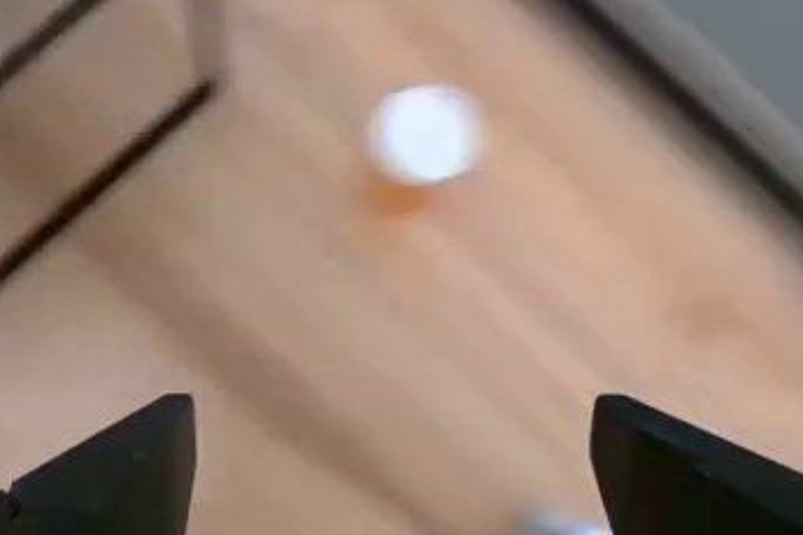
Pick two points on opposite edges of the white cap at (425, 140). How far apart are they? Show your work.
Physical size ≈ 4.5 cm
Edges: (425, 87), (425, 184)
Apparent size = 184 − 87 = 97 px
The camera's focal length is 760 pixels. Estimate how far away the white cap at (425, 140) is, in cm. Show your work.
Depth = focal length × physical size ÷ apparent size = 760 × 4.5 ÷ 97 = 35.3 cm
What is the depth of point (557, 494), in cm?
38.2
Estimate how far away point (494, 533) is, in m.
0.376
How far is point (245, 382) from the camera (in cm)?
37.7
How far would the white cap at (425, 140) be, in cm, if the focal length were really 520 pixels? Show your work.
Depth = focal length × physical size ÷ apparent size = 520 × 4.5 ÷ 97 = 24.1 cm
